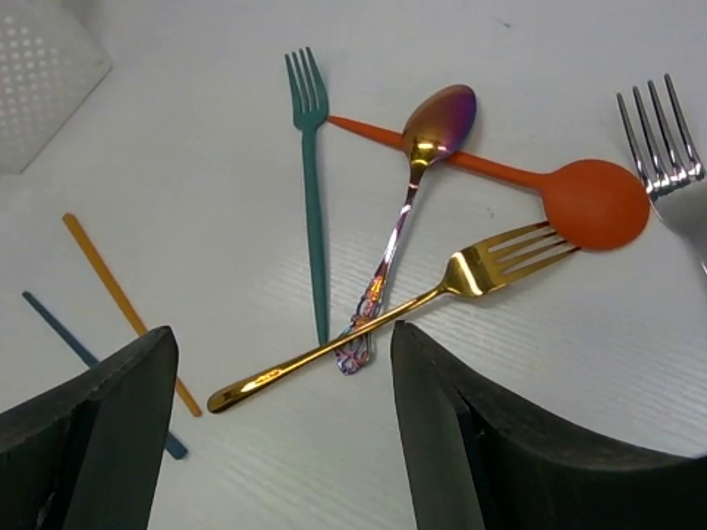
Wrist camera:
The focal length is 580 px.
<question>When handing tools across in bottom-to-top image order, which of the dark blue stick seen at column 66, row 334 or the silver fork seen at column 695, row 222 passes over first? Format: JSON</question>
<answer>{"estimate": "the dark blue stick"}</answer>
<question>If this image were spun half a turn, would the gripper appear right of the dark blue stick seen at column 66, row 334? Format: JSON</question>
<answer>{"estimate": "no"}</answer>
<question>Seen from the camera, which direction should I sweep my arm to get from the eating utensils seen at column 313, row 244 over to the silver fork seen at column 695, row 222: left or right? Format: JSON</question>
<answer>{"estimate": "right"}</answer>
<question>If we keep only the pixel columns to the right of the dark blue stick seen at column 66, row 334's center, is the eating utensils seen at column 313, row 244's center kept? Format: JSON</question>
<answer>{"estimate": "yes"}</answer>
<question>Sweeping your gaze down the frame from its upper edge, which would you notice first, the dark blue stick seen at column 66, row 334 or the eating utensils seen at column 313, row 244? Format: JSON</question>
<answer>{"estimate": "the eating utensils"}</answer>
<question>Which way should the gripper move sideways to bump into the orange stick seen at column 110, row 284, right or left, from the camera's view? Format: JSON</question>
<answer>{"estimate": "left"}</answer>
